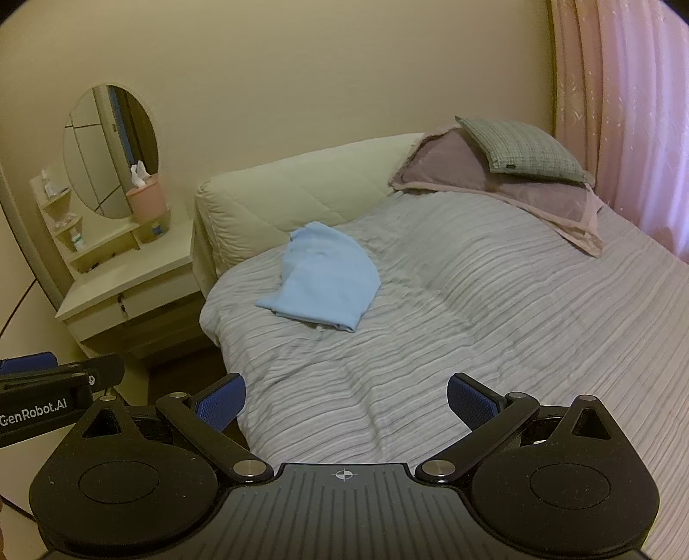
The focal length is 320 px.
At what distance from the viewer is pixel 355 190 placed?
45.02 inches

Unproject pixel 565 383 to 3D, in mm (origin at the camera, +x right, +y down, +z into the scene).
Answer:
(470, 168, 529)

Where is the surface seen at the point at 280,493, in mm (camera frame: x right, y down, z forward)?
(-11, 35, 51)

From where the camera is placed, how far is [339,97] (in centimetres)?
103.1

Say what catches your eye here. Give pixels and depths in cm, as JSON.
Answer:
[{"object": "light blue garment", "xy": [322, 280], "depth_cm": 76.8}, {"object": "striped grey bedspread", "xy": [494, 309], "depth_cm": 66.9}]

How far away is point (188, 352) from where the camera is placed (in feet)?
4.859

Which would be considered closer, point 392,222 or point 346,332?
point 346,332

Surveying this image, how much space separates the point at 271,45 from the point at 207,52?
23.3 centimetres

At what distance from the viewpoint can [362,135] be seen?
3.737 feet

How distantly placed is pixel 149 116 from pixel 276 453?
3.789 feet

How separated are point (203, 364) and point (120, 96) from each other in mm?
1248

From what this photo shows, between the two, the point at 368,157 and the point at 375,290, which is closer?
the point at 375,290

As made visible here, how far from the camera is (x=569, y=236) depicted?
0.791m

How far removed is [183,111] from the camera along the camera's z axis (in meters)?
0.903

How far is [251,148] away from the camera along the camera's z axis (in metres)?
1.068

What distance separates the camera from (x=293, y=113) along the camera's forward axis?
102.9cm

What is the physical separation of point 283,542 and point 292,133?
124.5 centimetres

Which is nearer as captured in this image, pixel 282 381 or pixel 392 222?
pixel 282 381
